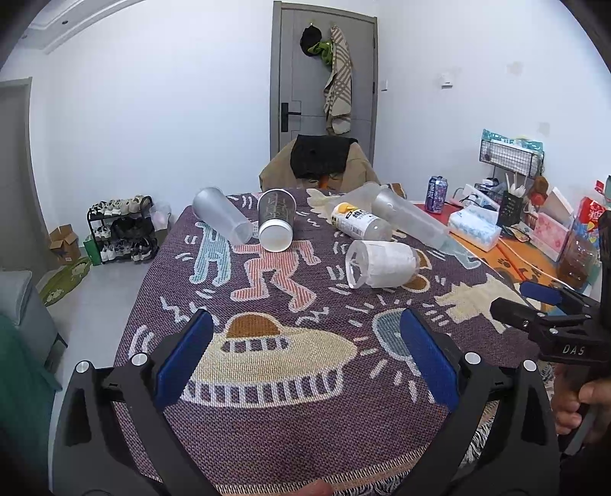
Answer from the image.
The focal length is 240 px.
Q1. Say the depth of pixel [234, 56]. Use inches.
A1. Roughly 50.5 in from the viewpoint.

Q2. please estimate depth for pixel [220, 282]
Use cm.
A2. 35.8 cm, roughly.

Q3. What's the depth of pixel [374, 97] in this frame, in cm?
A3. Pixel [374, 97] sits about 165.3 cm away.

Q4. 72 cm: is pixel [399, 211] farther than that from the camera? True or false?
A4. false

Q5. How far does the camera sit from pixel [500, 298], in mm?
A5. About 135 mm from the camera.

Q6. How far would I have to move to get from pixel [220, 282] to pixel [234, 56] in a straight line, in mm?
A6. About 1779 mm.

